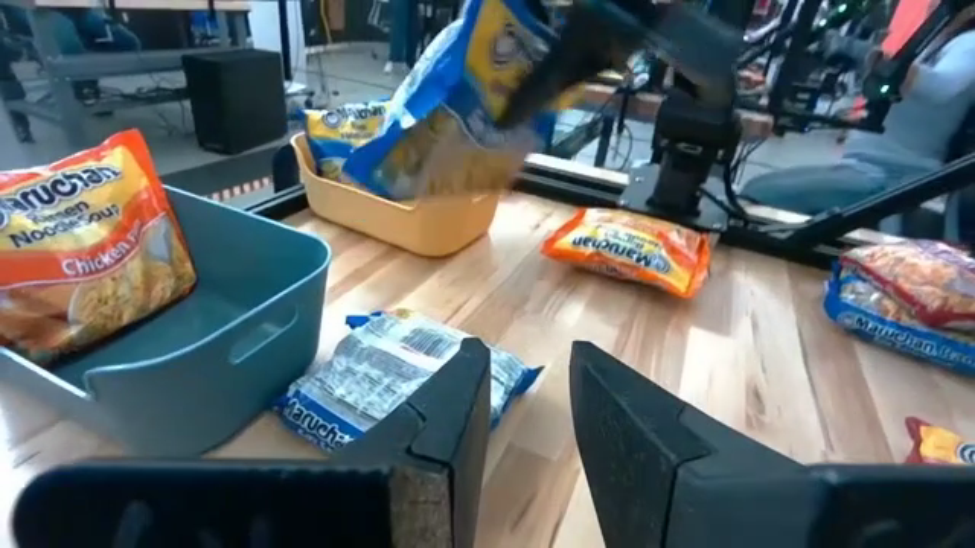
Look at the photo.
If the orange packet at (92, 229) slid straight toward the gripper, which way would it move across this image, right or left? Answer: Right.
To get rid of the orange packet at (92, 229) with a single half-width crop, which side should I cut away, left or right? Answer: Left.
